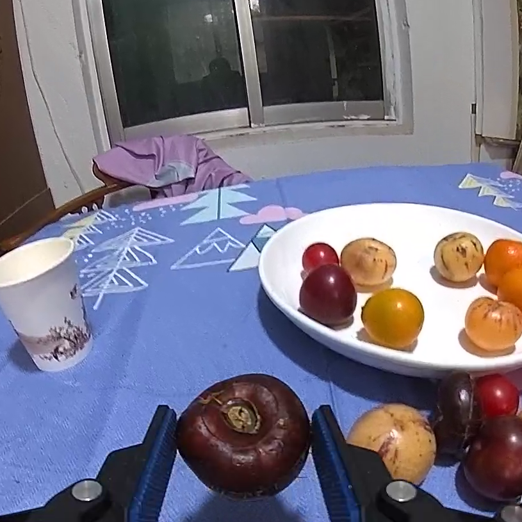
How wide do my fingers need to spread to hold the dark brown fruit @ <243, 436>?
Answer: ~0.039 m
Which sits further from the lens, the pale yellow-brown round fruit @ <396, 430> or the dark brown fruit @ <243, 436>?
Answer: the pale yellow-brown round fruit
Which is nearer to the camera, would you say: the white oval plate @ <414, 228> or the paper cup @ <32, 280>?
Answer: the paper cup
